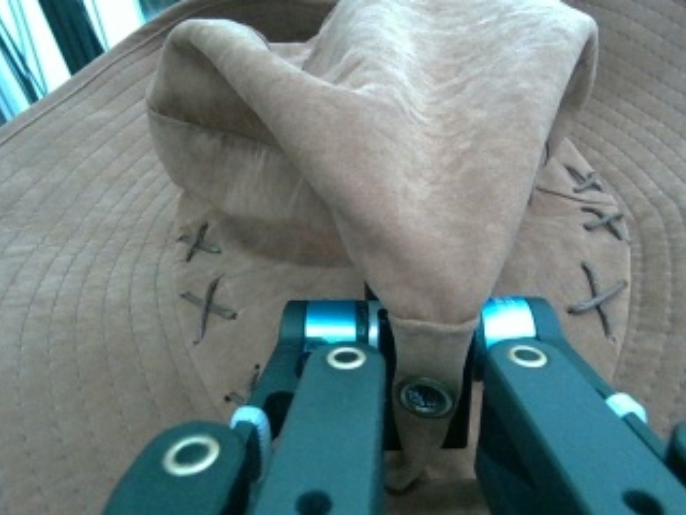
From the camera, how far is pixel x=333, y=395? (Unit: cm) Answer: It's about 6.4 cm away.
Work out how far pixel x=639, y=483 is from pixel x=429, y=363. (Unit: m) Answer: About 0.038 m, straight-line.
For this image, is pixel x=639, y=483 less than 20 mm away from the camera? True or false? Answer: false
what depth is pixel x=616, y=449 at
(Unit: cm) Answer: It's about 5.2 cm away.
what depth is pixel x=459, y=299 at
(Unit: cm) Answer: Roughly 7.8 cm.
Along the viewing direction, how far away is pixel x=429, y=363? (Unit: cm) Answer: About 8.2 cm from the camera.
